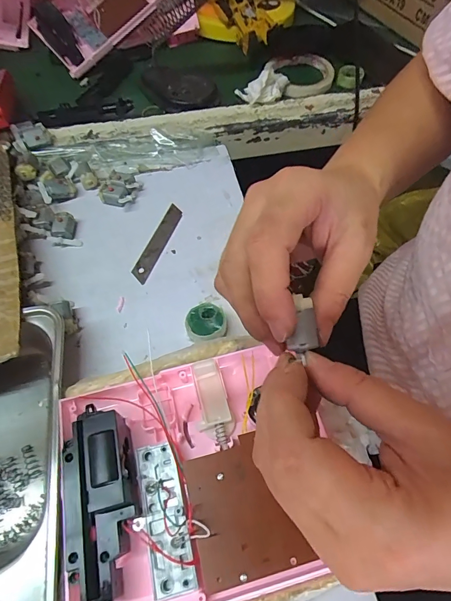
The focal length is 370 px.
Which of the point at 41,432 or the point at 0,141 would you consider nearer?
the point at 41,432

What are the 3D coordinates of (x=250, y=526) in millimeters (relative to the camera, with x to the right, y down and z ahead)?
(14, 128, 207)

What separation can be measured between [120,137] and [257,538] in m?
0.417

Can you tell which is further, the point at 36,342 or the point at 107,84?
the point at 107,84

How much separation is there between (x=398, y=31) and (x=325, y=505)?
690 millimetres

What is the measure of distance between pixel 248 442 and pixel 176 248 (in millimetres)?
201

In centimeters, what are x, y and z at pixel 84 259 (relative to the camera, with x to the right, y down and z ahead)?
(-13.7, -4.0, 35.6)

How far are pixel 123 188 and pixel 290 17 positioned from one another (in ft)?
1.420

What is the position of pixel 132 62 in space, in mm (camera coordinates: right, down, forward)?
(-137, -350, 538)

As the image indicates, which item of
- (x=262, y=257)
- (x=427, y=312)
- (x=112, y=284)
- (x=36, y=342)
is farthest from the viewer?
(x=112, y=284)

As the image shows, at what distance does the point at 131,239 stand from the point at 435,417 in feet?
1.000

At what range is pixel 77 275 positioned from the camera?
0.346 metres

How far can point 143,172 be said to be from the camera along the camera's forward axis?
0.416 m

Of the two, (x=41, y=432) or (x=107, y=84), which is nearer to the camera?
(x=41, y=432)

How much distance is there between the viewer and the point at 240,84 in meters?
0.497

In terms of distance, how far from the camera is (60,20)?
1.631ft

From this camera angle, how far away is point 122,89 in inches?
19.87

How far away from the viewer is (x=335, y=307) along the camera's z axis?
18.7cm

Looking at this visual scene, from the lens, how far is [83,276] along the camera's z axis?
13.64 inches

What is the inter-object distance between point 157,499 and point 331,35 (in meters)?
0.656

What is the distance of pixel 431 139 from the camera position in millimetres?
289

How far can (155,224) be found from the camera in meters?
0.377

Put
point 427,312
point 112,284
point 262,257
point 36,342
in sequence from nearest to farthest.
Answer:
1. point 262,257
2. point 427,312
3. point 36,342
4. point 112,284
